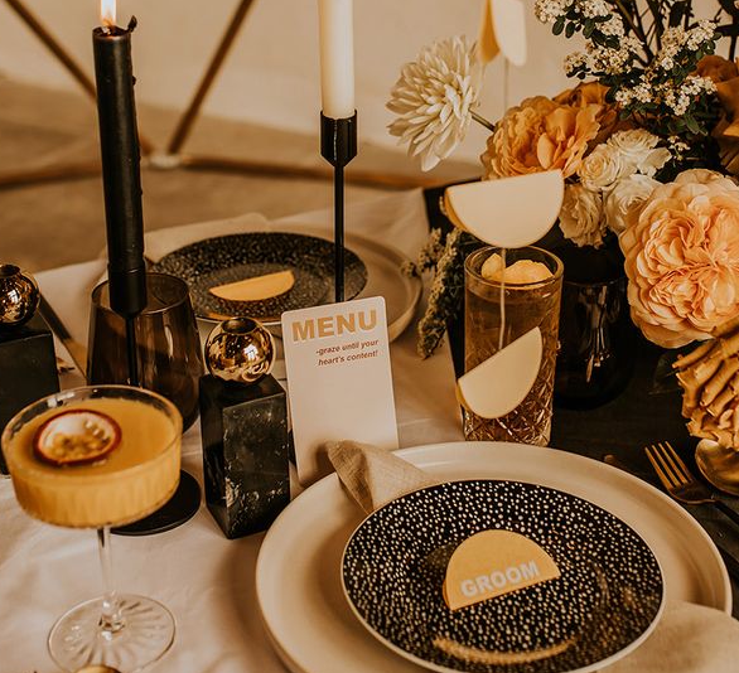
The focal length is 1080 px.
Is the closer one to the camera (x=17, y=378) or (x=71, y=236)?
(x=17, y=378)

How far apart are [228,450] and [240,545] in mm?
90

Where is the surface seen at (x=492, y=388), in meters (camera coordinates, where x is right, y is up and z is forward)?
(0.11, -0.05, 0.95)

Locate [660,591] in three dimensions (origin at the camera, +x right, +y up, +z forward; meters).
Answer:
(0.21, -0.18, 0.78)

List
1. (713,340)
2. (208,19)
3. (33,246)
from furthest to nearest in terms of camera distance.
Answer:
(208,19)
(33,246)
(713,340)

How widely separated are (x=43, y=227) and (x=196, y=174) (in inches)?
23.7

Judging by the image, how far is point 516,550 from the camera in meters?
0.82

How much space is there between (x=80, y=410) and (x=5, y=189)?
2.95 metres

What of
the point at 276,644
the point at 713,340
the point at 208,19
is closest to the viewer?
the point at 276,644

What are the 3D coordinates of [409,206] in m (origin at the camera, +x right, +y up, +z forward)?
(0.06, 0.19, 1.58)

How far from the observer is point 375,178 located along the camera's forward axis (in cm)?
327

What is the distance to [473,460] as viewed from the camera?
1.00 metres

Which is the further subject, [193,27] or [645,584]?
[193,27]

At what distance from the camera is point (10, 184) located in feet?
11.3

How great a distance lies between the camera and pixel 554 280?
970 mm

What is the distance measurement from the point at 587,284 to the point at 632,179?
0.35ft

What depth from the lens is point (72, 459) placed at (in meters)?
0.71

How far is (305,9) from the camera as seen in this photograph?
366 cm

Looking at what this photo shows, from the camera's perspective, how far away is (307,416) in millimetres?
974

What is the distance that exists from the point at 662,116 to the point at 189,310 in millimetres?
495

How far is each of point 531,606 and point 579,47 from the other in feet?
8.22

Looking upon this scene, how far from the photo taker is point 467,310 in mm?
1029
